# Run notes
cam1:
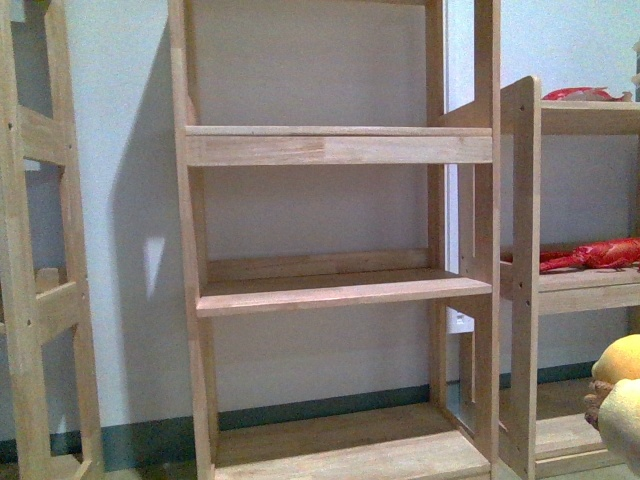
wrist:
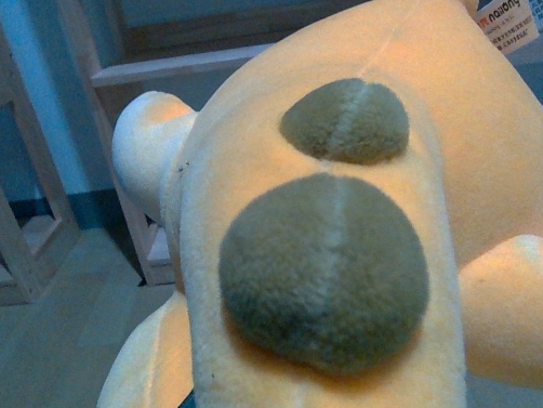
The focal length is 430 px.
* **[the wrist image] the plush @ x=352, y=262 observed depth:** 5.8 cm
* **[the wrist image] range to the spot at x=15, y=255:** 94.8 cm
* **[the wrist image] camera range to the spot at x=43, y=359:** 81.0 cm
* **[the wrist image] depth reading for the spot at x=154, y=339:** 12.1 cm
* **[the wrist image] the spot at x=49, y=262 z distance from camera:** 104.7 cm
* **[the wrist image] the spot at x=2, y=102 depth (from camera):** 93.6 cm
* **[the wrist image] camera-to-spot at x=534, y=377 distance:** 10.3 cm
